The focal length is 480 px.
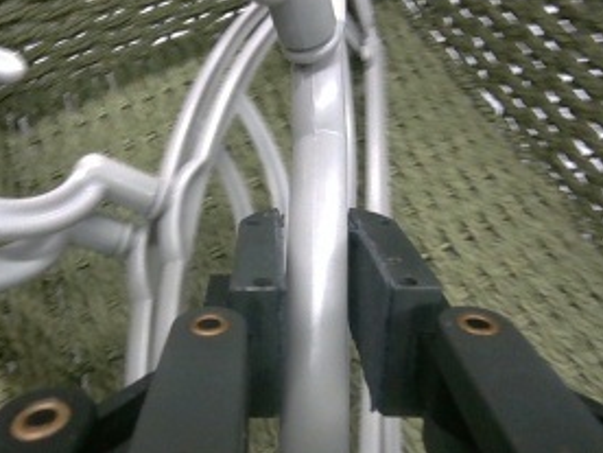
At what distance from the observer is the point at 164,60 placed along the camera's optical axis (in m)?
0.275

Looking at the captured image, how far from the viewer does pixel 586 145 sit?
22.3 cm

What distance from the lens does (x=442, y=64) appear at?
28.2cm

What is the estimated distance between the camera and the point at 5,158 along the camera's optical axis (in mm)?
236

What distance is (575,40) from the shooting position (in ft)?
0.668

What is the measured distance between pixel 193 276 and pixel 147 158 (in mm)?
72

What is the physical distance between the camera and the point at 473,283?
0.231 meters

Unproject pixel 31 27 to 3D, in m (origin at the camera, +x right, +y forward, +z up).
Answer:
(-0.135, 0.227, 0.100)

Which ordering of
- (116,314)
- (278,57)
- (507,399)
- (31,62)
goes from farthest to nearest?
(278,57), (31,62), (116,314), (507,399)

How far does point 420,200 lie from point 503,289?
0.190 ft

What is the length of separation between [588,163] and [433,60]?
105mm

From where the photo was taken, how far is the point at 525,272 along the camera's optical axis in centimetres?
23.4

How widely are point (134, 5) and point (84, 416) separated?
24.5cm

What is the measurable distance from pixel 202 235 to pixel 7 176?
10.2 cm

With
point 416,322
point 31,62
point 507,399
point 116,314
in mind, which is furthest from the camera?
point 31,62

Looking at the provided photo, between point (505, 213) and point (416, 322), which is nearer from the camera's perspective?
point (416, 322)

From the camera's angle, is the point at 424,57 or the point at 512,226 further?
the point at 424,57

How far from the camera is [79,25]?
239 mm

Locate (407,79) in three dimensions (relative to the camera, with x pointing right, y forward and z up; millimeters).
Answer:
(61, 277, 85)

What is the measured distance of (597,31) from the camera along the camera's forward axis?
0.635 feet

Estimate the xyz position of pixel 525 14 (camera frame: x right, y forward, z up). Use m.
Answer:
(0.103, 0.220, 0.097)

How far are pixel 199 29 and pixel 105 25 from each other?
56 millimetres

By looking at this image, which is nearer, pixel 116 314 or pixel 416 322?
pixel 416 322
